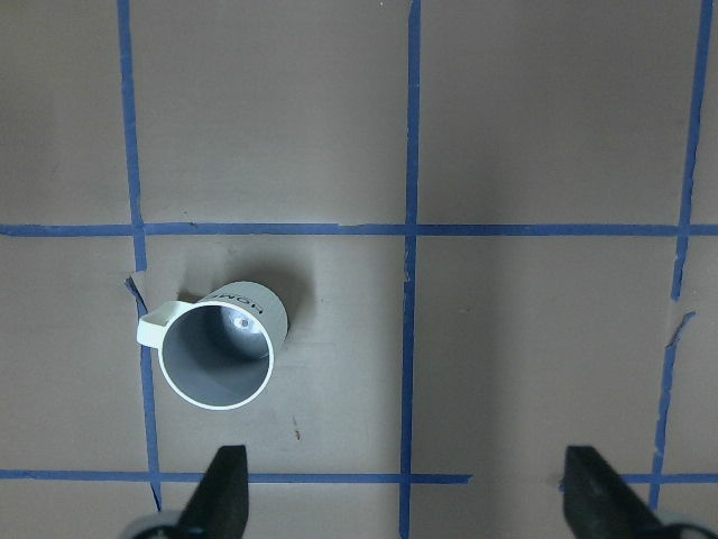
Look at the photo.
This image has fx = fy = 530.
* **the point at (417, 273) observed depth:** 47 centimeters
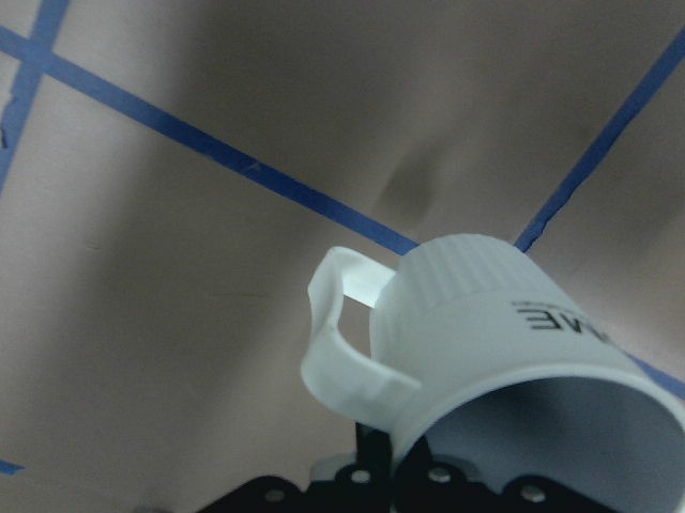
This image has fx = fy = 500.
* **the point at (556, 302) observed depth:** 16 centimeters
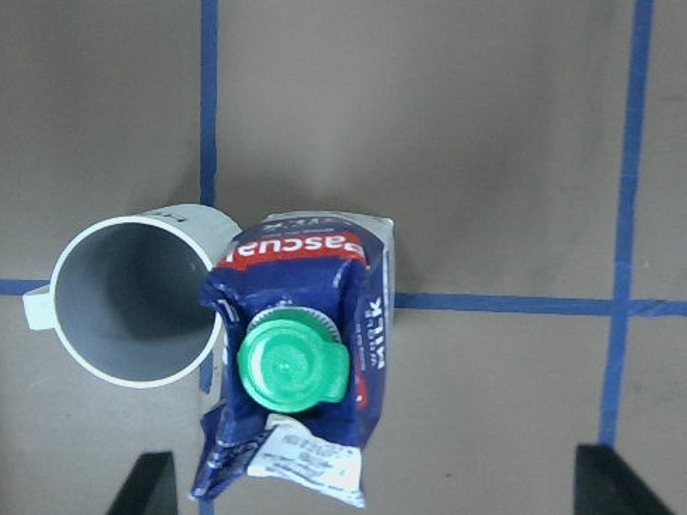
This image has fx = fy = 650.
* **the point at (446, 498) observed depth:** 41 centimeters
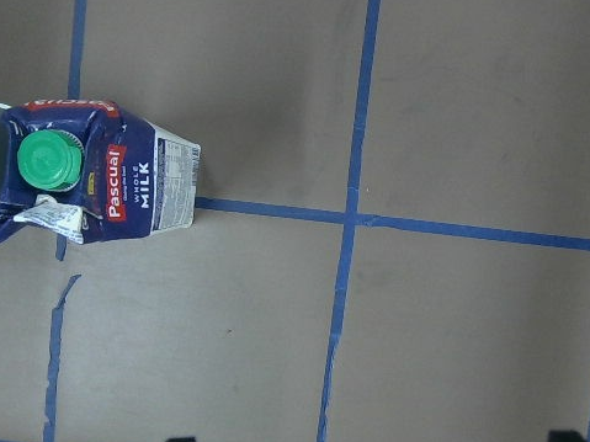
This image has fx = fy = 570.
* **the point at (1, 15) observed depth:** 49 centimeters
